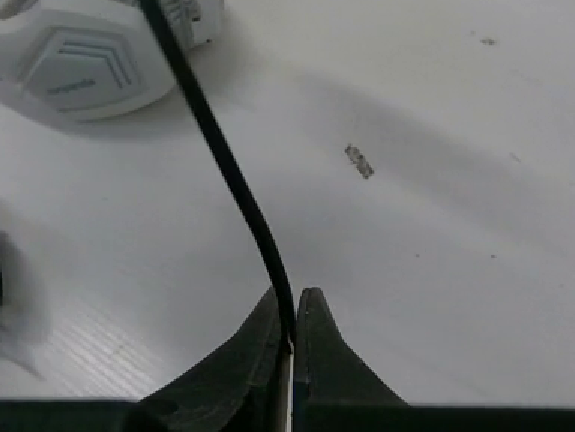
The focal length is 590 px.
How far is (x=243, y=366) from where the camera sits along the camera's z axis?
0.300ft

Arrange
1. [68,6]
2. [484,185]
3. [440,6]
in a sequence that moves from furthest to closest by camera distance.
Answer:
[440,6] > [484,185] > [68,6]

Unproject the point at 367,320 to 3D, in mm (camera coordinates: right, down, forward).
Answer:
(49, 65, 363)

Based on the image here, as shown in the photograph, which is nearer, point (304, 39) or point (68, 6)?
point (68, 6)

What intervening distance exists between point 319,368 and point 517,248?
33.0cm

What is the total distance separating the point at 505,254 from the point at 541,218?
40 millimetres

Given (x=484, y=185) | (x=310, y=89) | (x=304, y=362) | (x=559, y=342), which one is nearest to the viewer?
(x=304, y=362)

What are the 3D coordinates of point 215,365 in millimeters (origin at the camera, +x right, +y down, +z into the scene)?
(-11, 24, 94)

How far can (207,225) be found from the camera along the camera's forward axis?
1.316 feet

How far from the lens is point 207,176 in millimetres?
422

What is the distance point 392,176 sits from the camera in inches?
16.42

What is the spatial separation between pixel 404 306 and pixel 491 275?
0.062 meters

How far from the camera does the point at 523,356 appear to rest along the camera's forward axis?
34.8 cm

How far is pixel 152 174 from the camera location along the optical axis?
1.390ft

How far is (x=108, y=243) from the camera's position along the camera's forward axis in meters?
0.396

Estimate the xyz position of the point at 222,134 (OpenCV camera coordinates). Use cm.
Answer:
(-4.6, -5.9, 43.1)

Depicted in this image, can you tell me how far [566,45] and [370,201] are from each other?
0.756 ft

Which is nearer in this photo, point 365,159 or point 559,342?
point 559,342

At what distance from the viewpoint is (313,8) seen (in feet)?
1.665

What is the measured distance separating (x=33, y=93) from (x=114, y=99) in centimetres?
5.8

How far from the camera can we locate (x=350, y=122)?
1.452ft

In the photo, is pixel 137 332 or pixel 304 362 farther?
pixel 137 332

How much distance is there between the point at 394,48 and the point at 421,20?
0.042 meters
